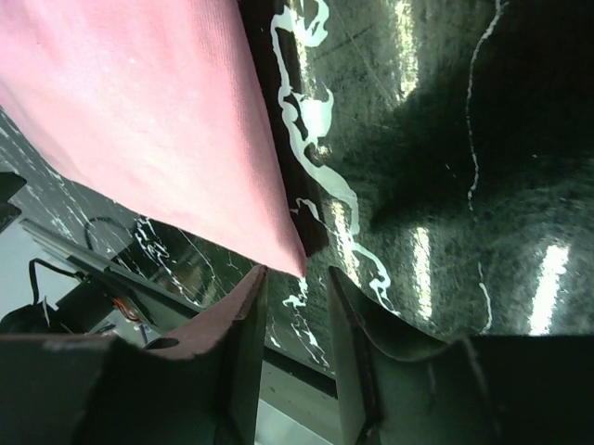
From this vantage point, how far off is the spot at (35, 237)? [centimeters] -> 68.4 centimeters.
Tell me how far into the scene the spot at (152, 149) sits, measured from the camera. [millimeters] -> 167 millimeters.
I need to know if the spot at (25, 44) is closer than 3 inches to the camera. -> No.
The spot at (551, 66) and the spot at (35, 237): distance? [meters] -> 0.827 meters.
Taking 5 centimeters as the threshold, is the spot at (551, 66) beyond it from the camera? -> Yes.
